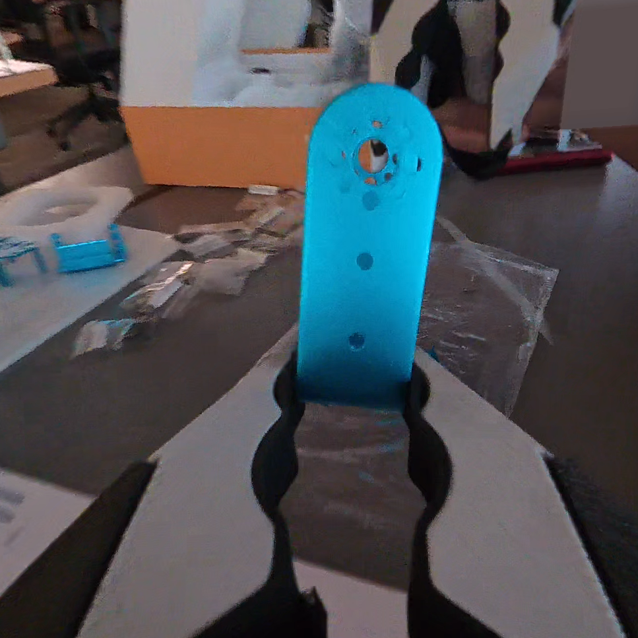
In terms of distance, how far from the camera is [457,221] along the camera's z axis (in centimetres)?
54.0

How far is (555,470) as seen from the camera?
8.6 centimetres

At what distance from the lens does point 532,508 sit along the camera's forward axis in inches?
3.05

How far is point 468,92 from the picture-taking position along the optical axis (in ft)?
1.053

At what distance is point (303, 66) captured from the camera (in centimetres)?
86.1

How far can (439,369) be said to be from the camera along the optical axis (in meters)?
0.119

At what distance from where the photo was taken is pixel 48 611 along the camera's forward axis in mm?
66

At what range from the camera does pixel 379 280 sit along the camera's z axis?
0.347 ft

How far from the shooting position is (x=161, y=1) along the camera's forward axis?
580 millimetres
